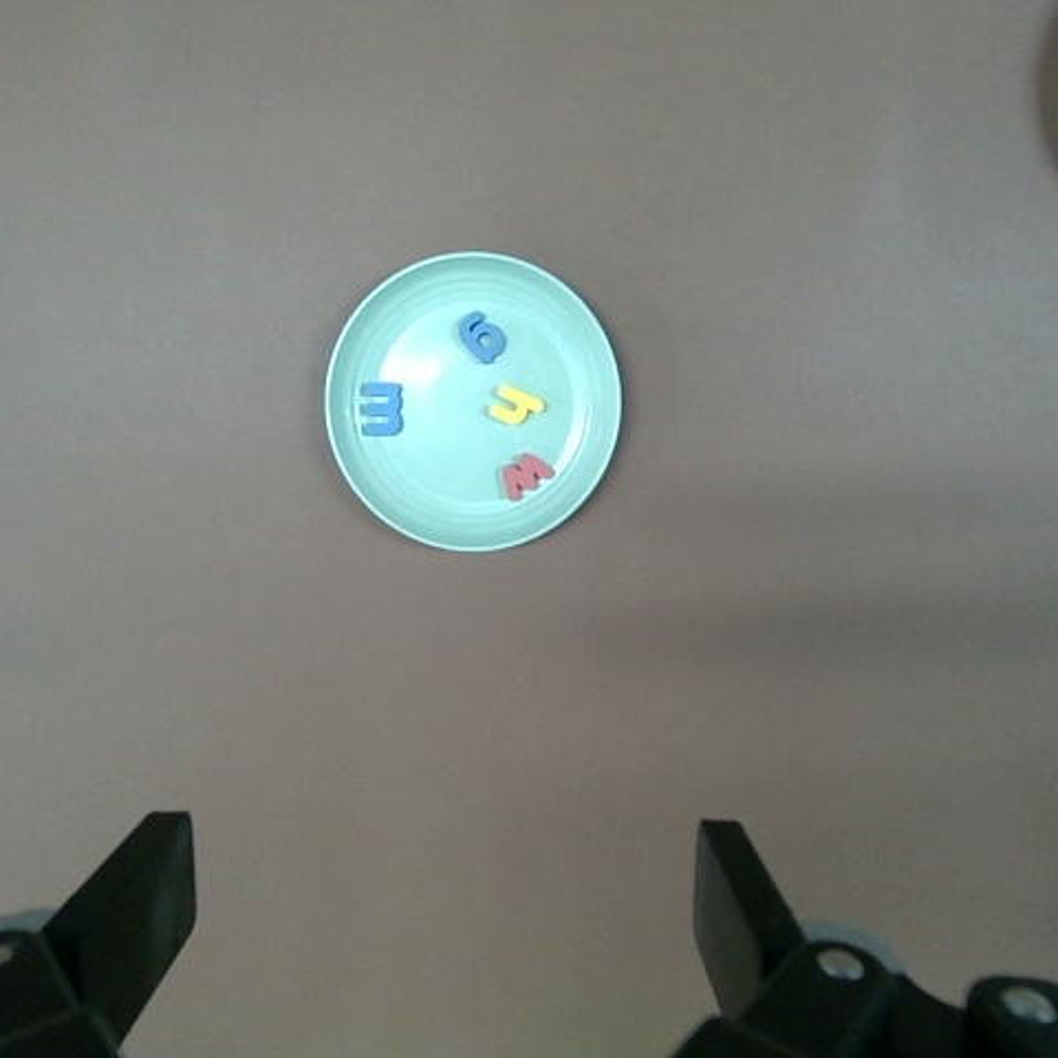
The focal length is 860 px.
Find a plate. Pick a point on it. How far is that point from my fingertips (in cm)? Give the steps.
Where the fingertips would meet: at (446, 861), depth ≈ 16.4 cm
Plate: at (472, 373), depth ≈ 58.9 cm
Ahead = object depth − fingertip depth = 58.9 − 16.4 = 42.5 cm
Right of the fingertips ≈ -0.9 cm
Down from the fingertips ≈ -17.6 cm
Total distance = √(ahead² + right² + down²) = √(42.5² + (-0.9)² + (-17.6)²) = 46.0 cm
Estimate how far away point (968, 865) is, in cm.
65.1
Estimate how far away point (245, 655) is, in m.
0.628
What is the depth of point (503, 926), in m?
0.660
